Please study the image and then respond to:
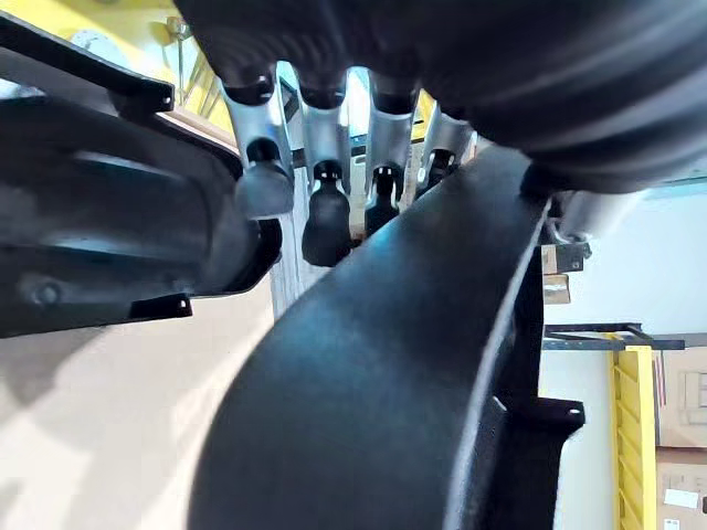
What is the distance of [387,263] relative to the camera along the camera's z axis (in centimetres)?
6.2

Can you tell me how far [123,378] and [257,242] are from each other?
0.15 metres

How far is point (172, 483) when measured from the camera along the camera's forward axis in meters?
0.25

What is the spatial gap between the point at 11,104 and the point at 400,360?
0.21 m

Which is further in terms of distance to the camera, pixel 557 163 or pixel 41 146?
pixel 41 146

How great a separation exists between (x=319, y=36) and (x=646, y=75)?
50 mm

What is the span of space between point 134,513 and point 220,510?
0.815ft

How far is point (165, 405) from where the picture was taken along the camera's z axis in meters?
0.24

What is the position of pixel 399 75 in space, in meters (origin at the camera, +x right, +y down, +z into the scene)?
(0.007, -0.040, 0.065)

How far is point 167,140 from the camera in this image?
21.8 cm

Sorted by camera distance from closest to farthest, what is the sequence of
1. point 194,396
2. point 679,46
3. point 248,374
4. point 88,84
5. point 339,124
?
point 679,46, point 248,374, point 339,124, point 88,84, point 194,396

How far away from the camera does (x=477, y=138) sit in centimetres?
11.1

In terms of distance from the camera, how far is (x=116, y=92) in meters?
0.17

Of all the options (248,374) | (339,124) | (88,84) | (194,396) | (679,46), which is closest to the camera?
(679,46)

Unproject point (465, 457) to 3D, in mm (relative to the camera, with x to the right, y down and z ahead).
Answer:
(12, 19, 38)

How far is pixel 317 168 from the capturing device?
0.11 m

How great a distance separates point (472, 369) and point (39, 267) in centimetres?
21.2

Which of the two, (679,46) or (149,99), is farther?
(149,99)

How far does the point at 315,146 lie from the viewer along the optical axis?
11.0 centimetres

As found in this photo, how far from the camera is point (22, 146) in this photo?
0.15m

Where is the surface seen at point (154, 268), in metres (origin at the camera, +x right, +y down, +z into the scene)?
(-0.131, -0.011, 0.220)

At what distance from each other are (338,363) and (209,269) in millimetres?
240

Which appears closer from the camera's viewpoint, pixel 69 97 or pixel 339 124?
pixel 339 124
